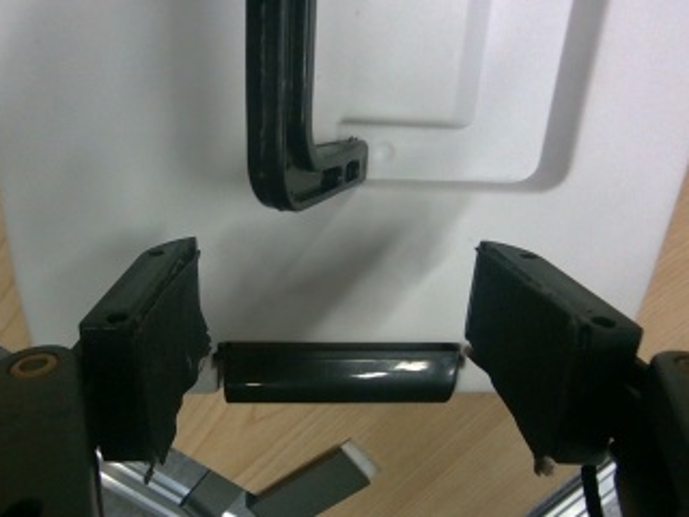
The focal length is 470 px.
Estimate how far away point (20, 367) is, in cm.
6.9
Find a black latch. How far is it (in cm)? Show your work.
Position in the image: (339, 373)
Endpoints: (218, 372), (457, 372)
Size in the image = 457 - 218 = 239 px
Actual size: about 6.7 cm
Distance from the camera = focal length * actual size / size in the image = 470 * 6.7 / 239 = 13.2 cm
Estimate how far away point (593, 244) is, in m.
0.124
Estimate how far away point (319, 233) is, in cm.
12.1
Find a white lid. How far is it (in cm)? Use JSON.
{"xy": [160, 130], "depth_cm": 11.0}
